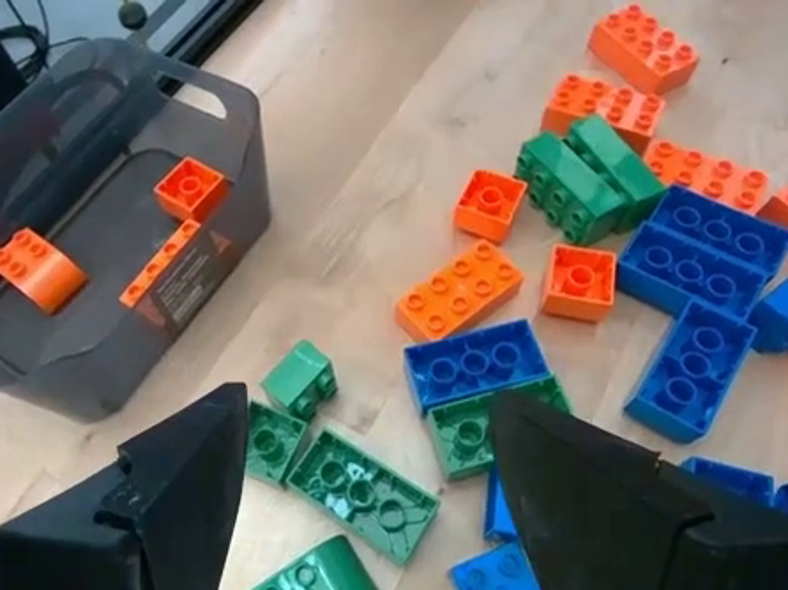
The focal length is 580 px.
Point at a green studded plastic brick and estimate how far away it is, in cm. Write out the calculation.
Position in the image: (371, 500)
Endpoints: (302, 457), (423, 534)
Size in pixels = √((423 − 302)² + (534 − 457)²) = 143 px
Physical size ≈ 6.7 cm
Distance from the camera = focal length × physical size / size in pixels = 580 × 6.7 / 143 = 27.2 cm
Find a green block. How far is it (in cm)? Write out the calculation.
Position in the image: (301, 385)
Endpoints: (279, 407), (324, 357)
Size in pixels = √((324 − 279)² + (407 − 357)²) = 67 px
Physical size ≈ 3.3 cm
Distance from the camera = focal length × physical size / size in pixels = 580 × 3.3 / 67 = 28.6 cm
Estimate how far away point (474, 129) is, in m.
0.386
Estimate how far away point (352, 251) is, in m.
0.352
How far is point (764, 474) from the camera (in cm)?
24.7
